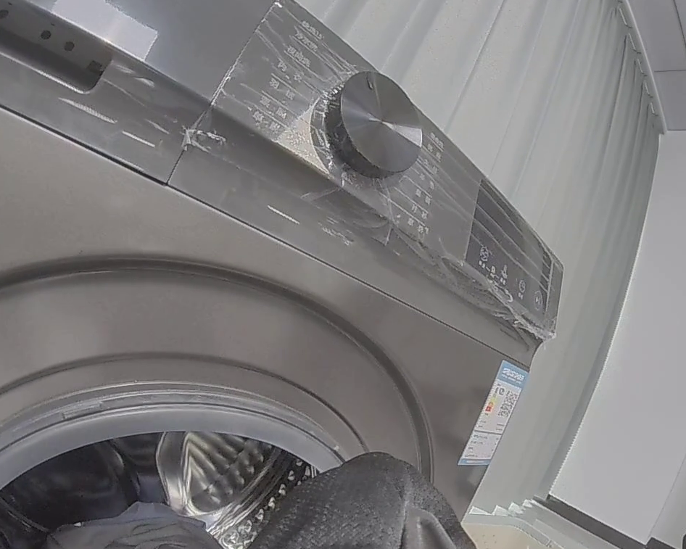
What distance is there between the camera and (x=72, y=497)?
428mm

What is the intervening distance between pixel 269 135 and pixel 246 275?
2.74 inches

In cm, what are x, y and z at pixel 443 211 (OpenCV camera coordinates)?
(6.8, -4.4, 25.0)

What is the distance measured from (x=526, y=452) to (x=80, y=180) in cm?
205.4

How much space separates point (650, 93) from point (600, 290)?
1576mm

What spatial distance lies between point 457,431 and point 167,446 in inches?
14.96

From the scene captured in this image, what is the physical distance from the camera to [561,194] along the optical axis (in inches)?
55.82

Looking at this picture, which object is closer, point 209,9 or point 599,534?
point 209,9

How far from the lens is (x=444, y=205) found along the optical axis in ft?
0.825

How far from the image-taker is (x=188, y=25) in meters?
0.150

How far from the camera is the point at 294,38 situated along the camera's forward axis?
18.4 centimetres

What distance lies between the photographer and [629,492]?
5.265 ft

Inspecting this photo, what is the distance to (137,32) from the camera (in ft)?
0.449

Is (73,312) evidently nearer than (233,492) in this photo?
Yes

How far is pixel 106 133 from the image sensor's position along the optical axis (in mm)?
145

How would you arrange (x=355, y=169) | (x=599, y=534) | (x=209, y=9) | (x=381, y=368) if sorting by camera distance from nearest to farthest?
1. (x=209, y=9)
2. (x=355, y=169)
3. (x=381, y=368)
4. (x=599, y=534)

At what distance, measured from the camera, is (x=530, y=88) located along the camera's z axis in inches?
47.33

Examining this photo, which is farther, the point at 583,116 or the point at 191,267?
the point at 583,116

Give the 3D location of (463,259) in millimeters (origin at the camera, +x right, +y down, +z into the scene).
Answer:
(87, -12, 262)

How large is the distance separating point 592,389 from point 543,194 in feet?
4.848

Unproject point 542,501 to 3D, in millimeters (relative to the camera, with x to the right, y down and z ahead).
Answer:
(1267, 1460, 1946)

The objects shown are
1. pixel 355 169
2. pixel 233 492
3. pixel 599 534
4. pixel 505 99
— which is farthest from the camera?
pixel 599 534

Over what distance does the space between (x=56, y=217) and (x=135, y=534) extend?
0.389 m
